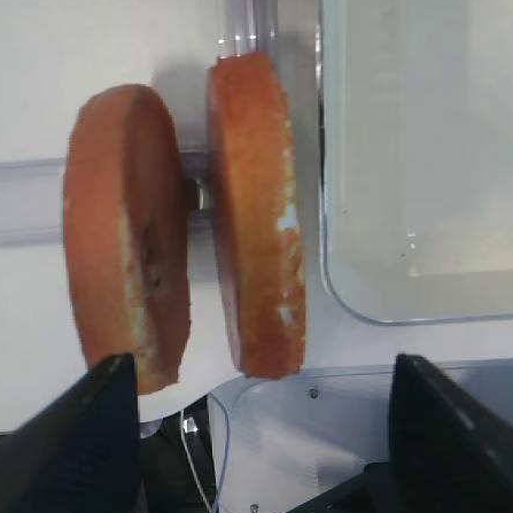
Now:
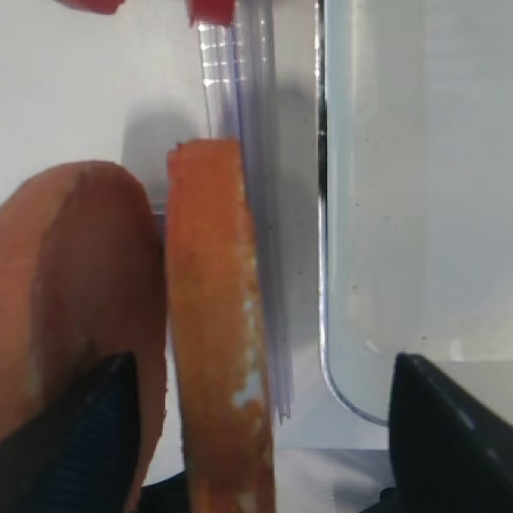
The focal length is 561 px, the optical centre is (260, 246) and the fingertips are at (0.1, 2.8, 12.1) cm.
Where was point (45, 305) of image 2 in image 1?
[128, 169]
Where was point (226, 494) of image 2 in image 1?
[269, 305]
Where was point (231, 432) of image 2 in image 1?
[275, 250]
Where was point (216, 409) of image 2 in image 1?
[265, 231]
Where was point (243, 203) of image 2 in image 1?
[277, 86]
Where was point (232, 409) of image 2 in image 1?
[277, 231]
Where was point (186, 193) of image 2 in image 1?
[233, 82]
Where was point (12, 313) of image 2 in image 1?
[107, 169]
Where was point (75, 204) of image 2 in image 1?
[139, 107]
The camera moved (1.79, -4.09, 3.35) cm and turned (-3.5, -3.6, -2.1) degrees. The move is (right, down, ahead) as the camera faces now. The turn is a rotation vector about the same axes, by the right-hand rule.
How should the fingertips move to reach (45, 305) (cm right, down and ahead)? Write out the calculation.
Same point in image 1: (128, 169)
Lens distortion: small
With the camera's turn undone = (128, 169) rotated by (3.5, 3.6, 2.1) degrees = (167, 131)
Disparity in y = 131 − 305 = -174 px
Pixels from centre = 131 − 246 = -115 px
Depth = (focal length × move down − pixels from centre × move ahead) / disparity = (561 × (-4.09) − (-115) × 3.35) / (-174) = (-2294.49 − (-385.25)) / (-174) = -1909.24 / (-174) = 11.0 cm
Right of the camera = (x − centre x) × depth / focal length = (45 − 260) × 11.0 / 561 = -4.2 cm
Down from the camera = (y − centre y) × depth / focal length = (305 − 246) × 11.0 / 561 = 1.2 cm
From the fingertips = (right, down, depth) − fingertips = (-4.2, 1.2, 11.0) − (0.1, 2.8, 12.1) = (-4.3, -1.6, -1.1) cm
Would the fingertips close on that exact spot? no
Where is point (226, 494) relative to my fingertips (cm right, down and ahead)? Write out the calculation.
Same point in image 1: (269, 305)
Lens distortion: small
With the camera's turn undone = (269, 305) rotated by (3.5, 3.6, 2.1) degrees = (303, 272)
Disparity in y = 272 − 494 = -222 px
Pixels from centre = 272 − 246 = 26 px
Depth = (focal length × move down − pixels from centre × move ahead) / disparity = (561 × (-4.09) − 26 × 3.35) / (-222) = (-2294.49 − 87.1) / (-222) = -2381.59 / (-222) = 10.7 cm
Right of the camera = (x − centre x) × depth / focal length = (226 − 260) × 10.7 / 561 = -0.6 cm
Down from the camera = (y − centre y) × depth / focal length = (494 − 246) × 10.7 / 561 = 4.7 cm
From the fingertips = (right, down, depth) − fingertips = (-0.6, 4.7, 10.7) − (0.1, 2.8, 12.1) = (-0.7, 1.9, -1.4) cm
Would the fingertips close on that exact spot? maybe
